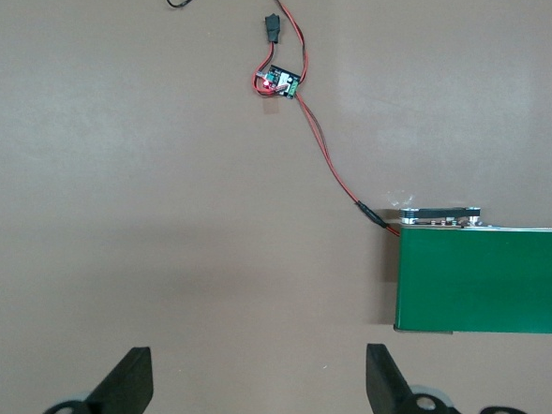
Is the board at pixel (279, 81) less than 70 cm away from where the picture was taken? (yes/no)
yes
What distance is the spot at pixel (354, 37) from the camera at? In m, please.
0.539 m
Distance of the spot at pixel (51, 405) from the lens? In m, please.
0.645 m
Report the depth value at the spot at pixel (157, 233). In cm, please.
59.5 cm
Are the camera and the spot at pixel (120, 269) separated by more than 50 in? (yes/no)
no
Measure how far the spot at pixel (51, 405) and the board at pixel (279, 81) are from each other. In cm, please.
68.6 cm
